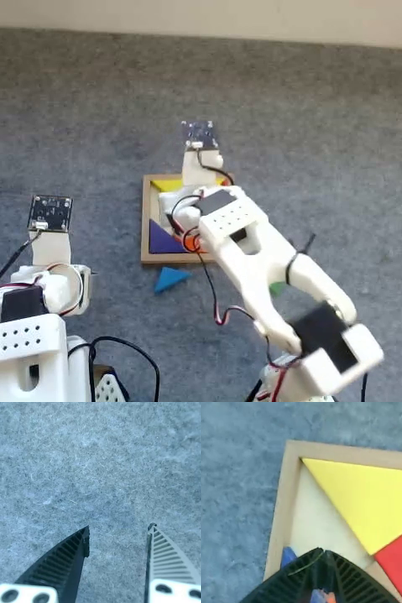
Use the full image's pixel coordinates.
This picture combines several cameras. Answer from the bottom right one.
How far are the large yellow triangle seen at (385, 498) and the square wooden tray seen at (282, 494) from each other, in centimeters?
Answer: Roughly 6.0 cm in a straight line.
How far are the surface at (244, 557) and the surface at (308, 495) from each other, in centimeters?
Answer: Roughly 5.8 cm in a straight line.
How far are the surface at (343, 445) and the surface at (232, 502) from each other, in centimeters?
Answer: Roughly 8.0 cm in a straight line.
